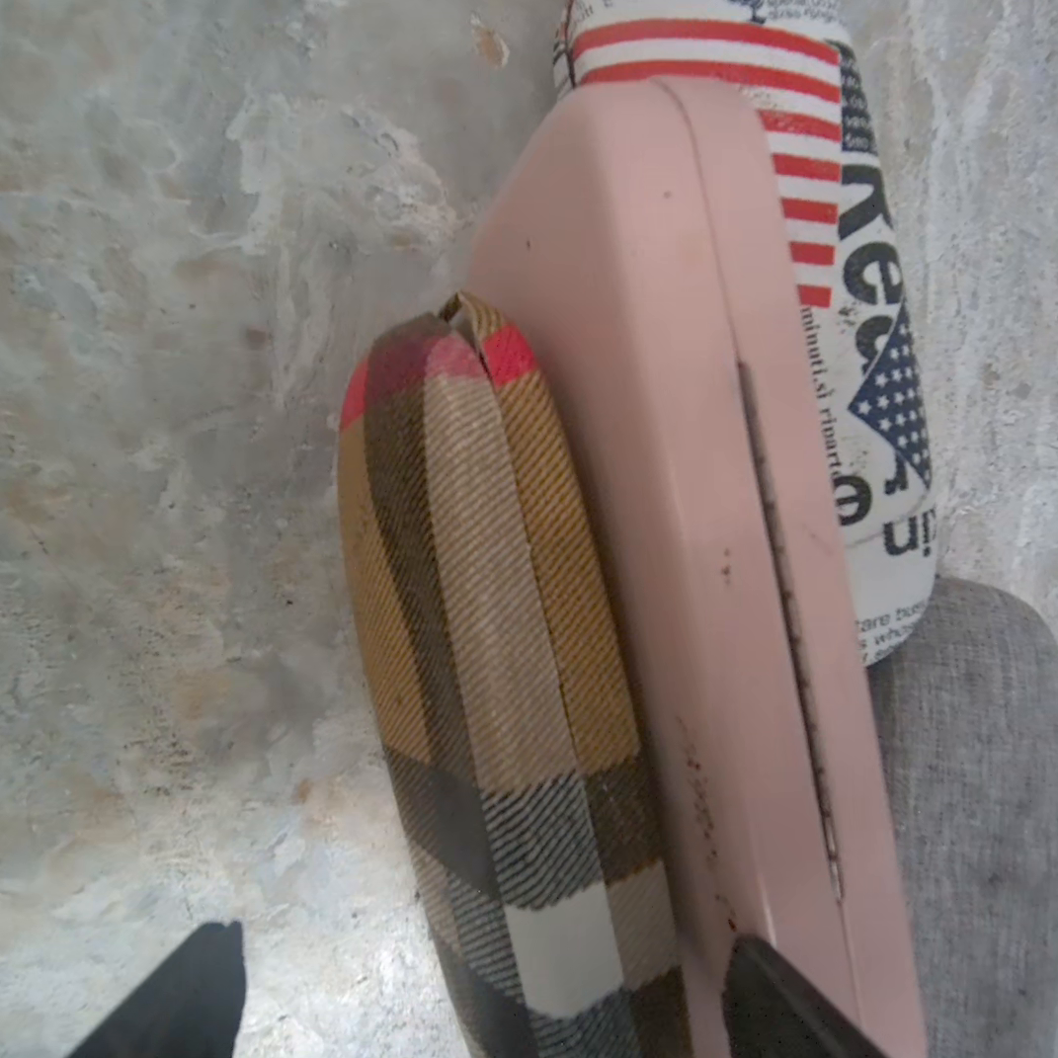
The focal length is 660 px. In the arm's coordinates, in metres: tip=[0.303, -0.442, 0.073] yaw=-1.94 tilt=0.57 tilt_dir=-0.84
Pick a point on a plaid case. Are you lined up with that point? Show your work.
Plaid case: at (474, 576)
Spot straight below the gripper: (491, 942)
Offset right in the image ~ -0.004 m
Offset up in the image ~ 0.049 m
Image right, in the arm's axes = (cos(yaw), sin(yaw)) = (cos(-1.94), sin(-1.94)) = (-0.361, -0.933)
Image up, in the arm's axes = (-sin(yaw), cos(yaw)) = (0.933, -0.361)
Move = offset right * image right + offset up * image up = -0.004 * (-0.361, -0.933) + 0.049 * (0.933, -0.361) = (0.047, -0.014) m
Target = tip + move = (0.303, -0.442) + (0.047, -0.014) = (0.350, -0.456) m
Distance to move = sqrt(0.047**2 + (-0.014)**2) = 0.049 m
Lined up (within 0.02 m)? 0.049 >= 0.02, so no
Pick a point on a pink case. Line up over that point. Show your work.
Pink case: at (632, 238)
Spot straight below the gripper: (491, 942)
Offset right in the image ~ 0.017 m
Offset up in the image ~ 0.094 m
Image right, in the arm's axes = (cos(yaw), sin(yaw)) = (cos(-1.94), sin(-1.94)) = (-0.361, -0.933)
Image up, in the arm's axes = (-sin(yaw), cos(yaw)) = (0.933, -0.361)
Move = offset right * image right + offset up * image up = 0.017 * (-0.361, -0.933) + 0.094 * (0.933, -0.361) = (0.082, -0.050) m
Target = tip + move = (0.303, -0.442) + (0.082, -0.050) = (0.385, -0.492) m
Distance to move = sqrt(0.082**2 + (-0.050)**2) = 0.096 m
Lined up before moving (within 0.02 m)? 0.096 >= 0.02, so no
